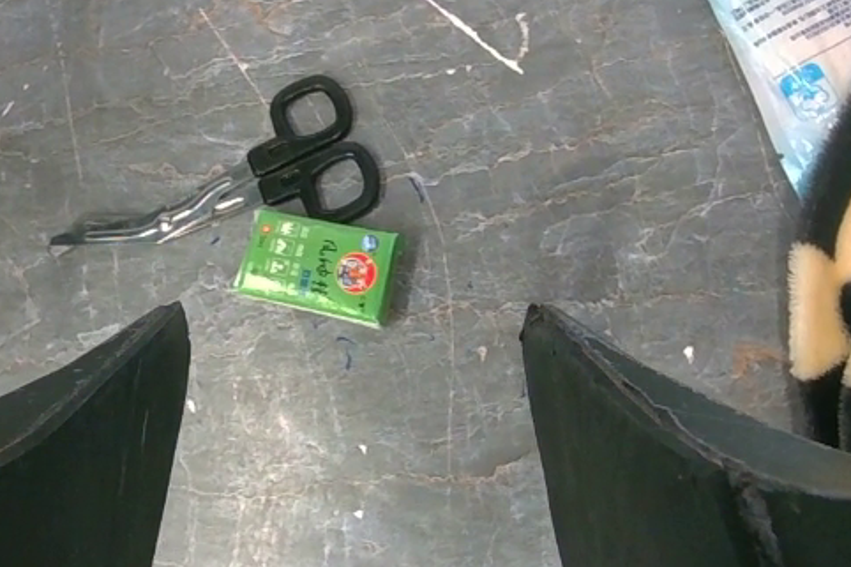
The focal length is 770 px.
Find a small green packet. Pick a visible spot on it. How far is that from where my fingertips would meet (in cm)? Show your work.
Where the fingertips would meet: pixel (353, 320), depth ≈ 15.0 cm
Small green packet: pixel (316, 267), depth ≈ 28.4 cm
Ahead = object depth - fingertip depth = 28.4 - 15.0 = 13.4 cm
Right of the fingertips ≈ -1.5 cm
Down from the fingertips ≈ -0.4 cm
Total distance = √(ahead² + right² + down²) = √(13.4² + (-1.5)² + (-0.4)²) = 13.5 cm
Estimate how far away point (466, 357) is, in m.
0.286
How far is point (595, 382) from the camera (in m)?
0.103
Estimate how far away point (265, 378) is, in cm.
30.3
